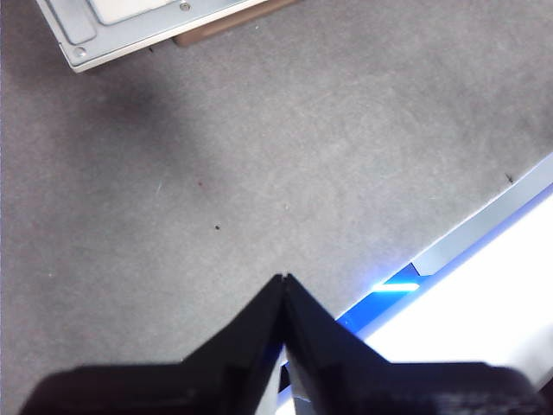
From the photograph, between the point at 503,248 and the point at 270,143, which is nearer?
the point at 270,143

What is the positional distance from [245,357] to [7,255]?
264mm

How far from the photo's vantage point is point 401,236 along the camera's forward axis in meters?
0.334

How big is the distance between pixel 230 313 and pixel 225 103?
16.5 cm

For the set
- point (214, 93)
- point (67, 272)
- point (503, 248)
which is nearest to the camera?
point (67, 272)

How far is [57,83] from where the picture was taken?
11.48 inches

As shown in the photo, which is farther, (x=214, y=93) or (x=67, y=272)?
(x=214, y=93)

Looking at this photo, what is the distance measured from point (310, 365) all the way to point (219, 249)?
0.229 m

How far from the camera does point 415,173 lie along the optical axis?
13.53 inches

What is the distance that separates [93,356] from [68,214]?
0.101m

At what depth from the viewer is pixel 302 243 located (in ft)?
1.035

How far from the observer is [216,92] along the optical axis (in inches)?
12.43

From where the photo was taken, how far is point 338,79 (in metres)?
0.339

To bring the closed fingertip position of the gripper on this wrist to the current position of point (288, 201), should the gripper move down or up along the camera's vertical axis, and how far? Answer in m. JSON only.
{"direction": "up", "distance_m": 0.035}

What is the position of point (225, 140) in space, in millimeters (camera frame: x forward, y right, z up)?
(313, -46, 54)

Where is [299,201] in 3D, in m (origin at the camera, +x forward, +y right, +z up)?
(0.319, 0.013, 0.006)

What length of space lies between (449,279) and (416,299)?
1.42 inches

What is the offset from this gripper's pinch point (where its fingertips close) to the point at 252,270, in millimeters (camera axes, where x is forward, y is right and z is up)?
(182, -25, -19)

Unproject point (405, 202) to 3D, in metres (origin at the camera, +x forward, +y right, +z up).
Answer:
(0.338, 0.106, 0.005)

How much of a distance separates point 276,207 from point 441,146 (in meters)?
0.162

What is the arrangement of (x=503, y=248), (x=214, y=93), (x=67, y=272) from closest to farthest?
1. (x=67, y=272)
2. (x=214, y=93)
3. (x=503, y=248)

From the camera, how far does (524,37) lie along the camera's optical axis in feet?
1.267

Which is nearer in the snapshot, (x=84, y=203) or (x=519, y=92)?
(x=84, y=203)

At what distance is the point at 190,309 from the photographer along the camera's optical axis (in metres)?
0.292

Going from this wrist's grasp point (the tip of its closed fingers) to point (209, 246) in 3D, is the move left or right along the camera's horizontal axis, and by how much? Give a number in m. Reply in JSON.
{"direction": "left", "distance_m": 0.057}

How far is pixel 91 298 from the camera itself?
0.915ft

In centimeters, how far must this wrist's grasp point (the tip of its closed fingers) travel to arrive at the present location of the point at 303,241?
19.3
